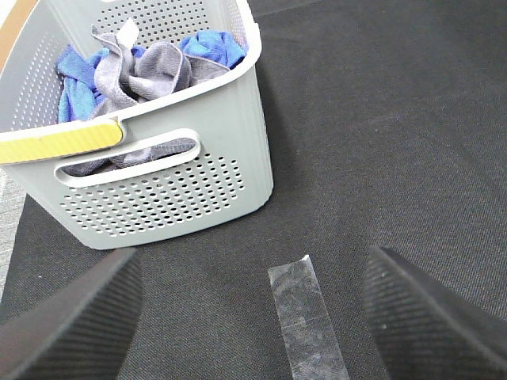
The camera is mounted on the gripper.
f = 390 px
Suppose two grippers wait at opposite side edges of the image. Which one, right or left, has the shorter reach to the slate-grey towel at pixel (150, 68)? Return JSON.
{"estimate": "left"}
Would the NumPy slice img[:, :img.shape[1] // 2] include the yellow handle at pixel (63, 142)? Return JSON.
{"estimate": "yes"}
